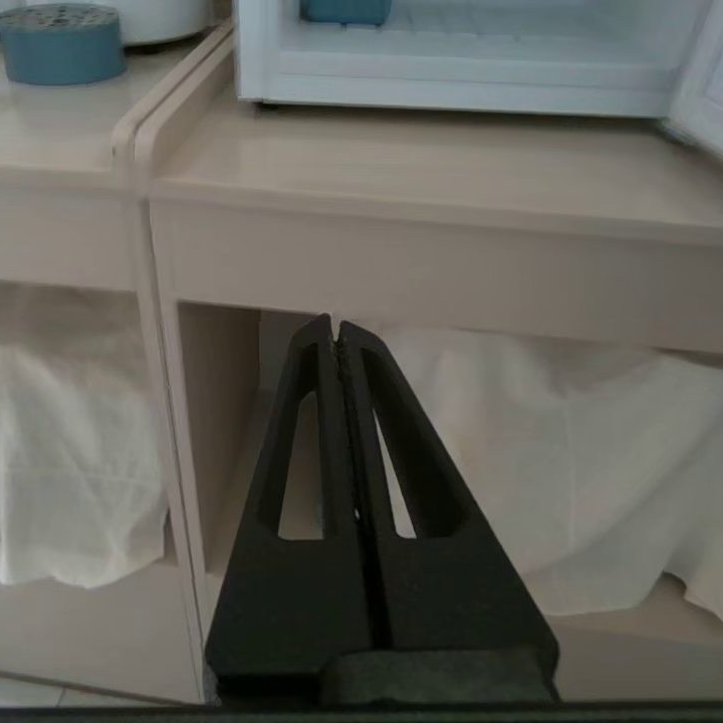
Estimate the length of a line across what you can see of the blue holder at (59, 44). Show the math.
Actual span: about 11.3 cm
Endpoints: (1, 49), (121, 40)
Span in the image = sqrt((121 - 1)^2 + (49 - 40)^2) = 120 px
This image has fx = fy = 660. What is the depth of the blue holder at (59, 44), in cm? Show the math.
Depth = focal length * actual span / span in the image = 660 * 11.3 / 120 = 62.2 cm
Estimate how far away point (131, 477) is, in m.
0.79
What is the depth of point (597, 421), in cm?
66.2
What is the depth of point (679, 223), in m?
0.43
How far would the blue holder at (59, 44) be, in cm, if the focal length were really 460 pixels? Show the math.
Depth = focal length * actual span / span in the image = 460 * 11.3 / 120 = 43.3 cm
